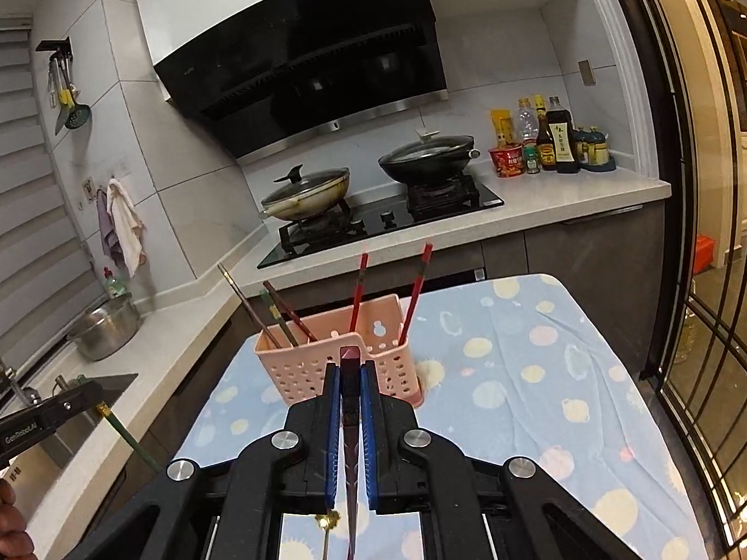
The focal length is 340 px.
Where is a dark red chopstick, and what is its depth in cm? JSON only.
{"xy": [429, 247], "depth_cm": 36.4}
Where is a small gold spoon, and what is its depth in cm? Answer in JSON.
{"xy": [329, 520], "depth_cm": 30.4}
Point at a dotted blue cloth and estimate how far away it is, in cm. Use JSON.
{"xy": [516, 373], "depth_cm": 41.6}
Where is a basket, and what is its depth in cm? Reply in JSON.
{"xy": [295, 370], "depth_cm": 40.6}
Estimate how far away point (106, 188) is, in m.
0.86
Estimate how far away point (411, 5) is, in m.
0.70
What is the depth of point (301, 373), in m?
0.41
